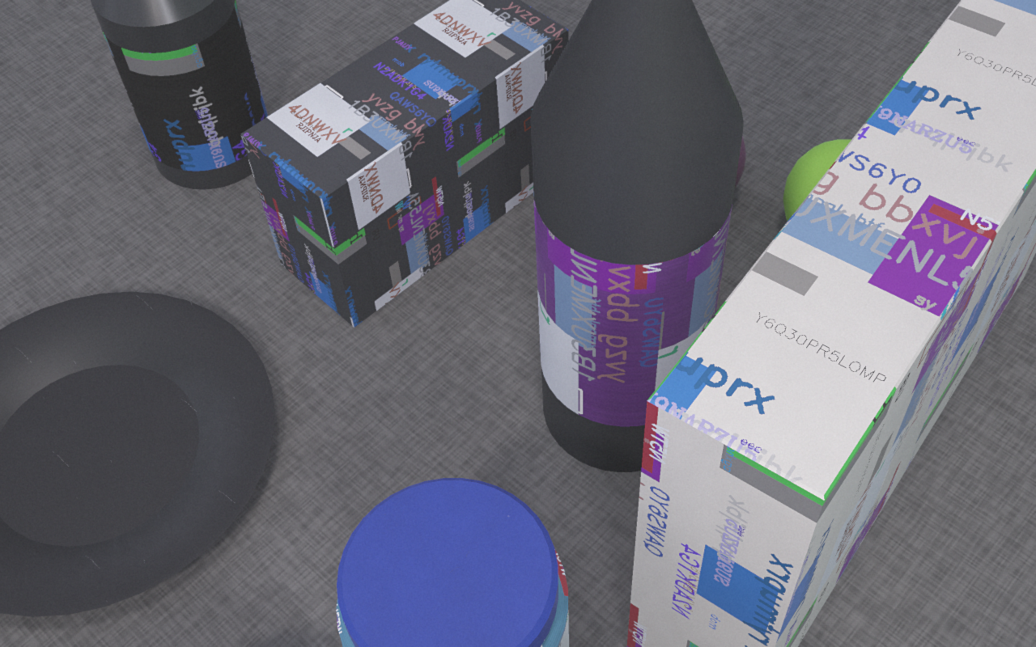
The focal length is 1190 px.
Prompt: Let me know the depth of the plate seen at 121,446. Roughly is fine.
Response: About 57 cm from the camera.

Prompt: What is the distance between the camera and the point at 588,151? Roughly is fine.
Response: It's 40 cm away.

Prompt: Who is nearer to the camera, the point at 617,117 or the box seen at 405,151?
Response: Going with the point at 617,117.

